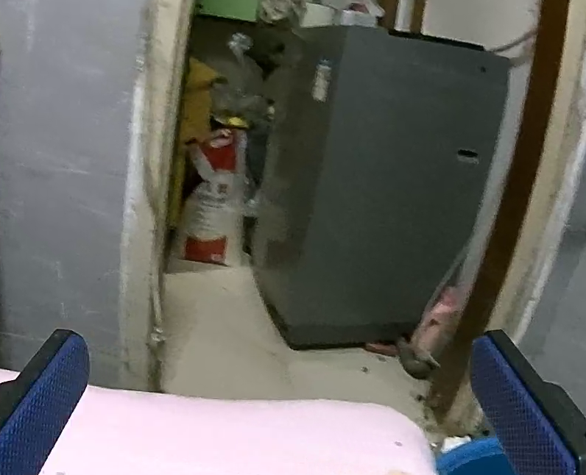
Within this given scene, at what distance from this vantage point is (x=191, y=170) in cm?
155.1

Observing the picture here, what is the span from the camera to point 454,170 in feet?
3.642

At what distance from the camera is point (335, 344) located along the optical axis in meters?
1.275

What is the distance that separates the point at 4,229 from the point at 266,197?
37.65 inches

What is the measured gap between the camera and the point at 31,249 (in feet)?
1.929

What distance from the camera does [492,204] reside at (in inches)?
44.65

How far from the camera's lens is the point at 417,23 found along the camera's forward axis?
162.3 centimetres

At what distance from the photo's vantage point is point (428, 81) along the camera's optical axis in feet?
3.265

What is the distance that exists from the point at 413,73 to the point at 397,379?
2.599 ft

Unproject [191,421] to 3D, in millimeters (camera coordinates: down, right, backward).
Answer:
(131, -70, -295)

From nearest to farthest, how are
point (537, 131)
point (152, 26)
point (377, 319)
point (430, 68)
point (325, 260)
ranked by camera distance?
point (152, 26)
point (537, 131)
point (430, 68)
point (325, 260)
point (377, 319)

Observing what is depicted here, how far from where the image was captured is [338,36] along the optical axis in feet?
3.084

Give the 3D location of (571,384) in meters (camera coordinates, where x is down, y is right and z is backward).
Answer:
(0.315, 0.579, -0.775)

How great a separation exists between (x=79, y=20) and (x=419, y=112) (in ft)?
2.591

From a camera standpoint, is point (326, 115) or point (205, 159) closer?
point (326, 115)

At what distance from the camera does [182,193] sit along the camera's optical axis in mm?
1553

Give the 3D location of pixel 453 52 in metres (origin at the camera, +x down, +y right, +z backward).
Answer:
(-0.444, 0.396, -0.986)

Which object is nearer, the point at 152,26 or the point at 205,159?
the point at 152,26

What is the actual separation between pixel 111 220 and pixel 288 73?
86.3cm

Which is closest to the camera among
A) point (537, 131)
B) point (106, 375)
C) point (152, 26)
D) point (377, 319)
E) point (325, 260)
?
point (152, 26)

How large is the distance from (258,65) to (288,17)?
0.285m

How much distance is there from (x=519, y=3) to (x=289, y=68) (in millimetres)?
711

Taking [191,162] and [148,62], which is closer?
[148,62]
